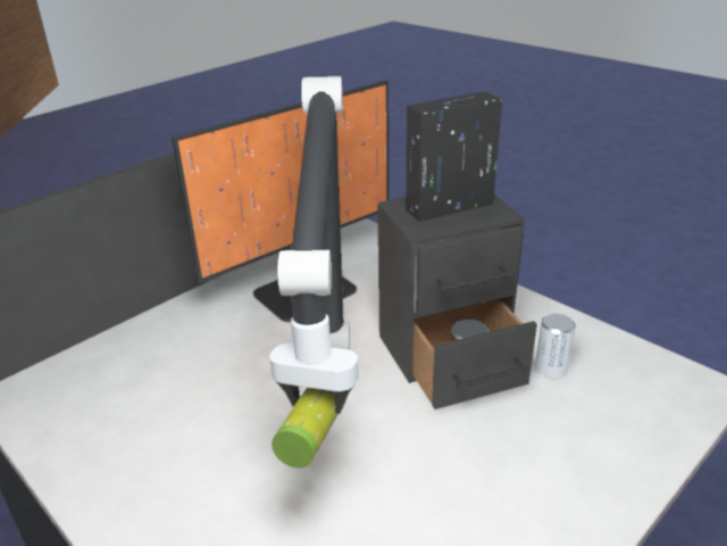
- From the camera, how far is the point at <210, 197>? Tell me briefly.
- It's roughly 1.39 m from the lens.
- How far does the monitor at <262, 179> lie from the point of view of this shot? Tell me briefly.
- 1.45 m.
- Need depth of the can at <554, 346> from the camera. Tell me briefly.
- 1.34 m, roughly.
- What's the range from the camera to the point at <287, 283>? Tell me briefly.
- Depth: 0.91 m.
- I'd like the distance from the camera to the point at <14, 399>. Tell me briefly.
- Approximately 1.37 m.
